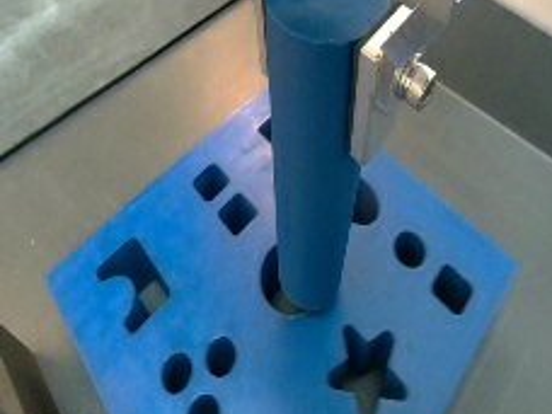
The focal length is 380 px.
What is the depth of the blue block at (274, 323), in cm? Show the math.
True size ≈ 24.2 cm
Opposite edges: (100, 232), (443, 411)
Apparent size = √((443 - 100)² + (411 - 232)²) = 387 px
Depth = focal length · true size / apparent size = 380 · 24.2 / 387 = 23.8 cm
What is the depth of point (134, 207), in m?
0.281
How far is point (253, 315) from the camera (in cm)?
23.8
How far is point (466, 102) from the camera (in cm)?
40.4
